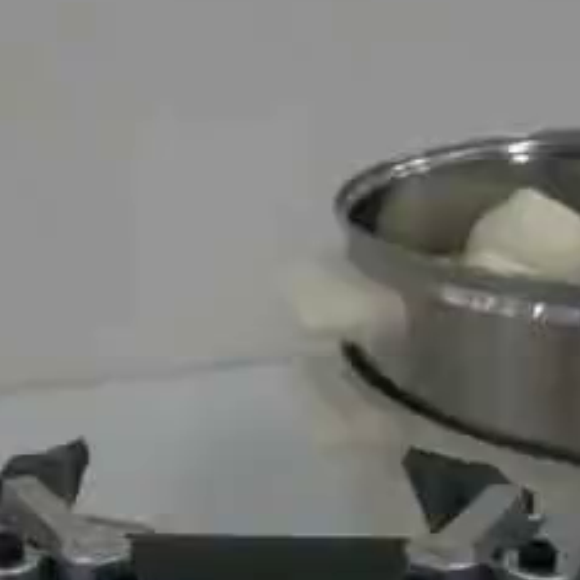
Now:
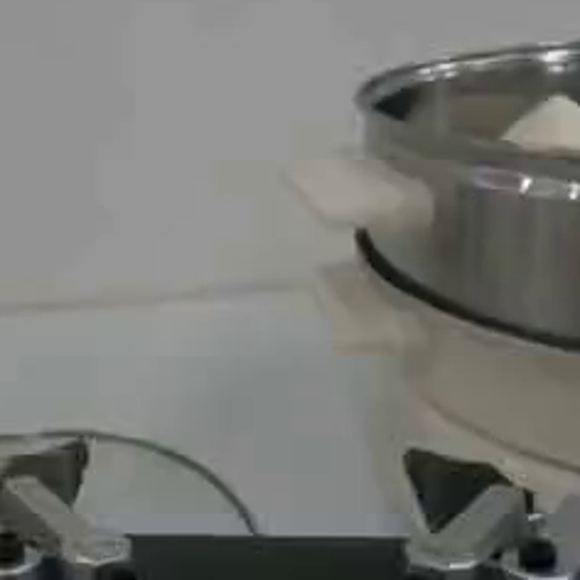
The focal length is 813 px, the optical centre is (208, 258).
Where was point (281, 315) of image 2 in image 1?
[272, 388]
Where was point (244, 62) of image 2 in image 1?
[230, 145]
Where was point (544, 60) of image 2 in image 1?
[510, 151]
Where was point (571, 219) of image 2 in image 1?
[534, 338]
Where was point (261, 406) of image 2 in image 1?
[255, 485]
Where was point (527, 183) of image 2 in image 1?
[492, 301]
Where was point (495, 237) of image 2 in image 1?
[466, 349]
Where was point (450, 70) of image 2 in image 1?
[423, 164]
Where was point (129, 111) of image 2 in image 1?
[119, 194]
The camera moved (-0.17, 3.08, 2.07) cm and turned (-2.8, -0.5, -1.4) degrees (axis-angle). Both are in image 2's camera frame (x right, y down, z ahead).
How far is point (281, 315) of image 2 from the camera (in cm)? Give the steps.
Match in image 1: (272, 388)
Lens distortion: small
Corrected for the turn = (272, 388) rotated by (2.8, 0.5, 1.4) degrees = (276, 349)
Shift in y = 349 - 315 = 34 px
Pixels from centre = 349 - 258 = 91 px
Depth = (focal length × move down - pixels from centre × move ahead) / shift = (813 × 3.08 - 91 × 2.07) / 34 = (2504.04 - 188.37) / 34 = 2315.67 / 34 = 68.1 cm
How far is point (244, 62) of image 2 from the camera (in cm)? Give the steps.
Match in image 1: (230, 145)
Lens distortion: small
Corrected for the turn = (230, 145) rotated by (2.8, 0.5, 1.4) degrees = (241, 105)
Shift in y = 105 - 62 = 43 px
Pixels from centre = 105 - 258 = -153 px
Depth = (focal length × move down - pixels from centre × move ahead) / shift = (813 × 3.08 - (-153) × 2.07) / 43 = (2504.04 - (-316.71)) / 43 = 2820.75 / 43 = 65.6 cm
